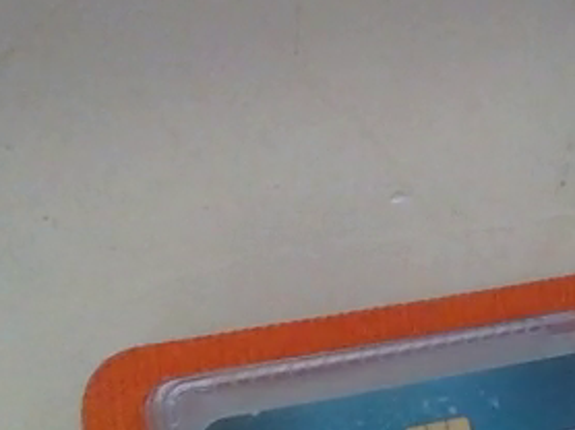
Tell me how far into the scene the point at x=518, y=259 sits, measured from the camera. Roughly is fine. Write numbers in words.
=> Four inches
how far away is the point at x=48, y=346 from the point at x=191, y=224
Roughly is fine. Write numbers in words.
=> One inch
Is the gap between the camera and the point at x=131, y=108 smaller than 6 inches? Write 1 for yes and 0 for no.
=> 1
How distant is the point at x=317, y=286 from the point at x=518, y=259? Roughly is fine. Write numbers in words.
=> One inch
